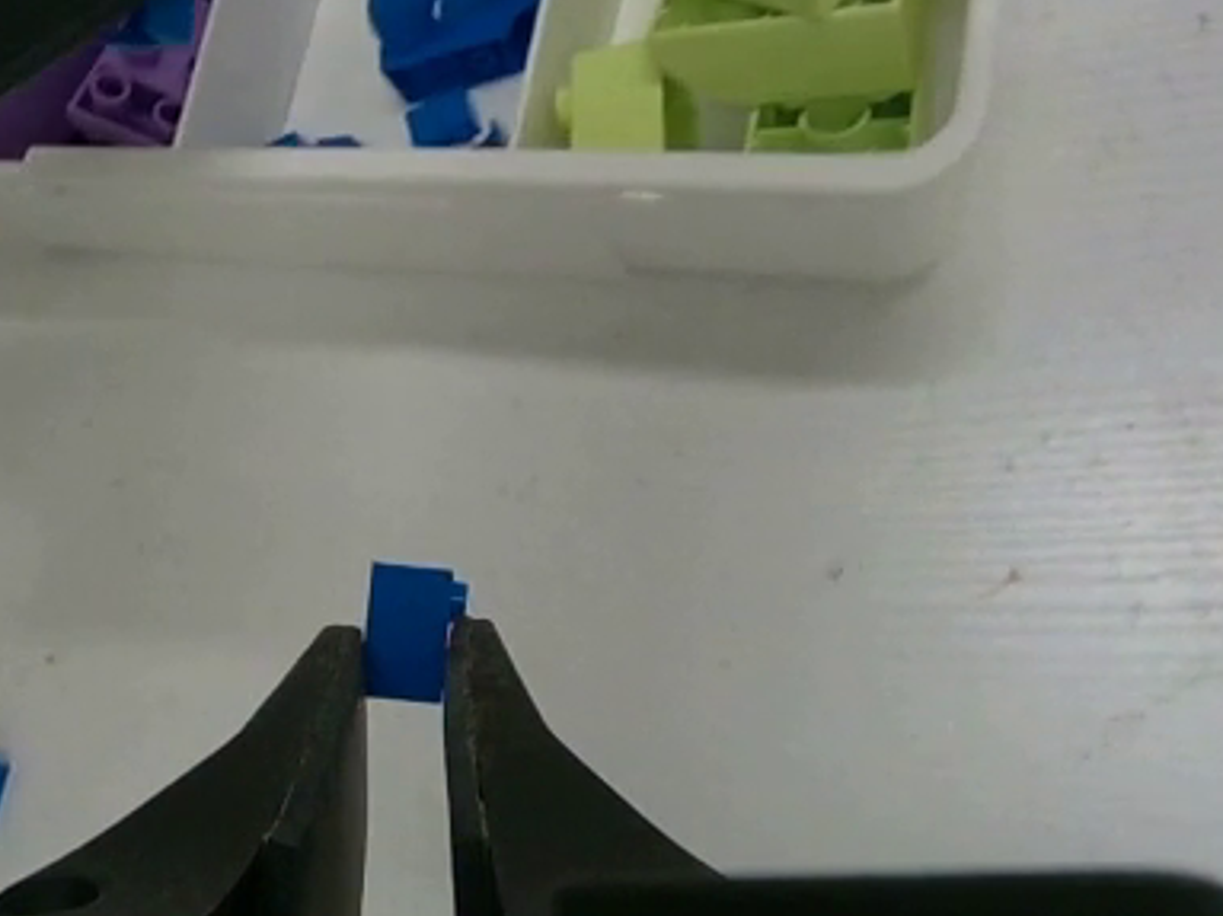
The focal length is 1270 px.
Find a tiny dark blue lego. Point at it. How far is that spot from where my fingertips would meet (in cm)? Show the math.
Where the fingertips would meet: pixel (412, 651), depth ≈ 14.9 cm
Tiny dark blue lego: pixel (419, 604), depth ≈ 14.8 cm
Ahead = object depth - fingertip depth = 14.8 - 14.9 = -0.1 cm
Right of the fingertips ≈ 0.1 cm
Down from the fingertips ≈ -0.5 cm
Distance = √(ahead² + right² + down²) = √((-0.1)² + 0.1² + (-0.5)²) = 0.5 cm
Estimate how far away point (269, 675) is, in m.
0.298
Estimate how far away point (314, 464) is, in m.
0.307
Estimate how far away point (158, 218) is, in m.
0.304
